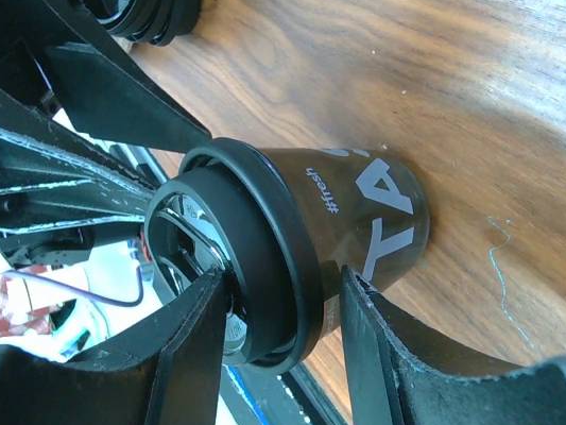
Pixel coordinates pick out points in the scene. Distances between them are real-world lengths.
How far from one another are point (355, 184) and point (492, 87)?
0.225 ft

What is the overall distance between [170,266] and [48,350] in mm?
1213

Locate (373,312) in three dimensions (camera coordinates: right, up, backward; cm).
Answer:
(2.2, -2.4, -10.1)

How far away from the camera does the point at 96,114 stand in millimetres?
200

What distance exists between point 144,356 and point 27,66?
17.1 centimetres

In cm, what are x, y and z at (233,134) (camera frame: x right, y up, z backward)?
(-3.8, 5.9, -32.2)

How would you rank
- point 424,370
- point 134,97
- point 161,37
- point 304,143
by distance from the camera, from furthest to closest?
point 161,37, point 304,143, point 134,97, point 424,370

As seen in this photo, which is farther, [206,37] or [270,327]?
[206,37]

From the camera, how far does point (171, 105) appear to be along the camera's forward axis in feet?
0.621

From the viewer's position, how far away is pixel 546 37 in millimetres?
146

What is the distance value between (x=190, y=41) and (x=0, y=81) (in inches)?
7.75

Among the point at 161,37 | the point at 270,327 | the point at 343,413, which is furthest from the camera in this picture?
the point at 161,37

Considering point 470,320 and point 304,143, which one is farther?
point 304,143

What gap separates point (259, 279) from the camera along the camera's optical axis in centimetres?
12.4

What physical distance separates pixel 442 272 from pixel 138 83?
0.163 metres

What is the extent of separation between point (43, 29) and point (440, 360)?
0.191 meters

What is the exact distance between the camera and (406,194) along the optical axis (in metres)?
0.177

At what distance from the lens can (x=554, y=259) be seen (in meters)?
0.156

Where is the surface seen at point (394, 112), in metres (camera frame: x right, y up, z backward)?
(0.054, 0.048, -0.202)

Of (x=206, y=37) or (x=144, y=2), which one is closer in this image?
(x=144, y=2)

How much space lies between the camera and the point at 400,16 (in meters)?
0.190

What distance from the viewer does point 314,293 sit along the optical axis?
0.126 m

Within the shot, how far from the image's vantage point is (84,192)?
0.174m
